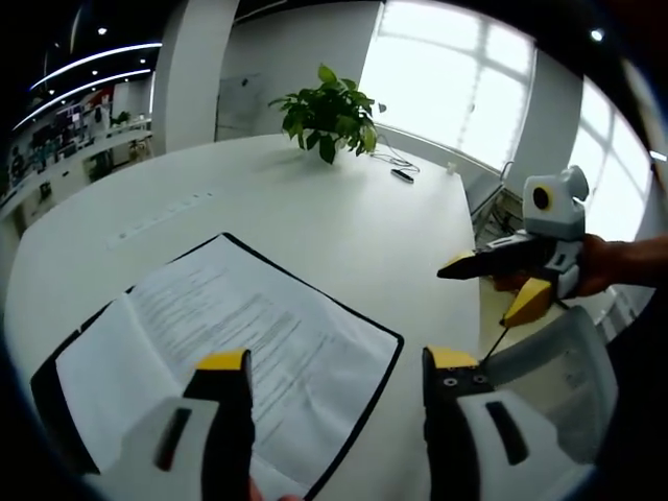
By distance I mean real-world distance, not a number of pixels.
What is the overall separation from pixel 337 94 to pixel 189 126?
7.812ft

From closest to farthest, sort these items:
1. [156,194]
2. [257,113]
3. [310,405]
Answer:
[310,405] < [156,194] < [257,113]

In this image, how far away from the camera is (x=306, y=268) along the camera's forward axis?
315mm

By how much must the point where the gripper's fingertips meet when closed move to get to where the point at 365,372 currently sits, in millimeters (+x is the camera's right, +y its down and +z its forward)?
(25, 59, 75)

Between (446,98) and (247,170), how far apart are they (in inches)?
84.79

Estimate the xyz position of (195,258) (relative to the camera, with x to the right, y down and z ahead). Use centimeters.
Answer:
(-20.2, 1.0, 27.0)

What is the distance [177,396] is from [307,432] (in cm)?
12.1

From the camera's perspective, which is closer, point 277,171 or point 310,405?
point 310,405

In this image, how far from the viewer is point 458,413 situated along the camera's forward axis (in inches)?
1.88

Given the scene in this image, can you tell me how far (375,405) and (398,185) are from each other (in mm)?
724

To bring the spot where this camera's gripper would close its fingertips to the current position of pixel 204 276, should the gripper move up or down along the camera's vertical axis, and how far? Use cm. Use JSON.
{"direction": "up", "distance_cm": 2.6}

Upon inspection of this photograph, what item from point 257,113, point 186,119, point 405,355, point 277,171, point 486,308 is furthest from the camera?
point 257,113

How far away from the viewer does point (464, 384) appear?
63 millimetres

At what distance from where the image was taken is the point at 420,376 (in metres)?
0.207

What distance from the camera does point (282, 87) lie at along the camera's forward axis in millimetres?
2136

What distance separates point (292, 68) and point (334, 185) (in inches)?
99.23

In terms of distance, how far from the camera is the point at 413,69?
5.218ft

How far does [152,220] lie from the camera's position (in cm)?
32.4

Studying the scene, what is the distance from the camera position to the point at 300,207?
1.512ft

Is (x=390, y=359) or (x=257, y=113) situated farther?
(x=257, y=113)

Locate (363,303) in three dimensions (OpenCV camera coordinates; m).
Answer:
(0.036, 0.069, 0.283)

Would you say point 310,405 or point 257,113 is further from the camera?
point 257,113

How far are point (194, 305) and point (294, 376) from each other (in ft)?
0.459

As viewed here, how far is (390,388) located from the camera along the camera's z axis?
7.54 inches

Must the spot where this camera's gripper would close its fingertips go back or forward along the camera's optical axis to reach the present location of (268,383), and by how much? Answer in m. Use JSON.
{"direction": "forward", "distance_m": 0.050}

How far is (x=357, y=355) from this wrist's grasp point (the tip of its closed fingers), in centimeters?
10.2

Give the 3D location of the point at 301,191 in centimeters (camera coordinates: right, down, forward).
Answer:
(-8.8, -14.8, 53.0)
